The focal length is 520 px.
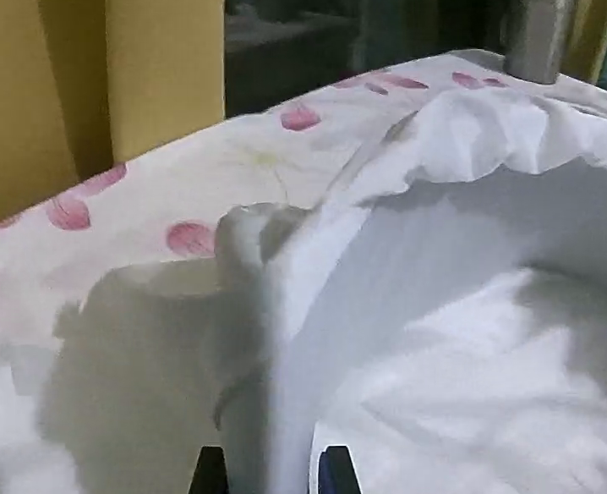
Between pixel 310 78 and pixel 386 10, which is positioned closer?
pixel 310 78

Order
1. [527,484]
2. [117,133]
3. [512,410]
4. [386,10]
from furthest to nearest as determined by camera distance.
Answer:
[386,10]
[117,133]
[512,410]
[527,484]

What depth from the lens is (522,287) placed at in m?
0.231

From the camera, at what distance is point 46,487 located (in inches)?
6.10

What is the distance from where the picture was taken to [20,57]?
296 mm

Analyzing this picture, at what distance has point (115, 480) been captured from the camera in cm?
16.1

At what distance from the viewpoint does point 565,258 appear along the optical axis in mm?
235

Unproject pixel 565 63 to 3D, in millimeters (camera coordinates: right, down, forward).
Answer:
(514, -378, 895)

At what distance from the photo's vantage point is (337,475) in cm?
9.9

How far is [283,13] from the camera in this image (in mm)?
769

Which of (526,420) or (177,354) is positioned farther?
(177,354)

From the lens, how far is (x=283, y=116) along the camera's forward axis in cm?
43.0

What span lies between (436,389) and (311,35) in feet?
2.180

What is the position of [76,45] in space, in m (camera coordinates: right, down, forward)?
(-0.148, -0.141, 0.310)

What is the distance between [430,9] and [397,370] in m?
1.084

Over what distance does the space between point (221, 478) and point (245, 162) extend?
280 millimetres

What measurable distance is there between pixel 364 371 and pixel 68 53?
0.287 m

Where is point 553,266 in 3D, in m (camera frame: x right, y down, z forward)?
(0.125, 0.006, 0.240)

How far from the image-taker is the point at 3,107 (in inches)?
11.63

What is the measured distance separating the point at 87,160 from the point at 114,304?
0.568 ft

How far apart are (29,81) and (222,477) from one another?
1.029ft

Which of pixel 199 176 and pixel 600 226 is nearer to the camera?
pixel 600 226

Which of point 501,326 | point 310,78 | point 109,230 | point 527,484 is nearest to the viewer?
point 527,484
